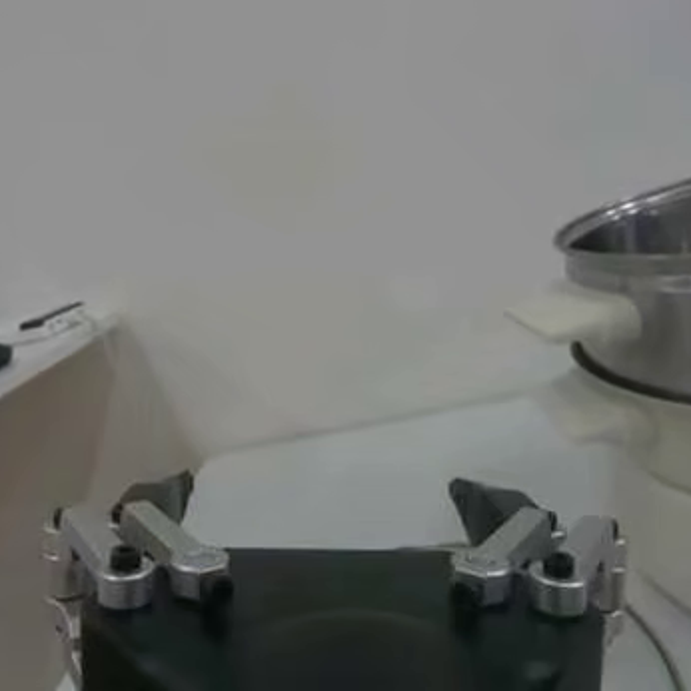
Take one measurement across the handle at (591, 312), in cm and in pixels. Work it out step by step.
Physical size ≈ 7.4 cm
Opposite edges: (506, 312), (638, 312)
Apparent size = 638 - 506 = 132 px
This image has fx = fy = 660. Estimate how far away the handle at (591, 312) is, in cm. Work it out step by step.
Depth = focal length * physical size / apparent size = 660 * 7.4 / 132 = 37.0 cm
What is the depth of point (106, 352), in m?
0.826
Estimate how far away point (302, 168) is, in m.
0.733
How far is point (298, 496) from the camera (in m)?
0.654
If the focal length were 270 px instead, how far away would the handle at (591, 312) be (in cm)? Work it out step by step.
Depth = focal length * physical size / apparent size = 270 * 7.4 / 132 = 15.1 cm
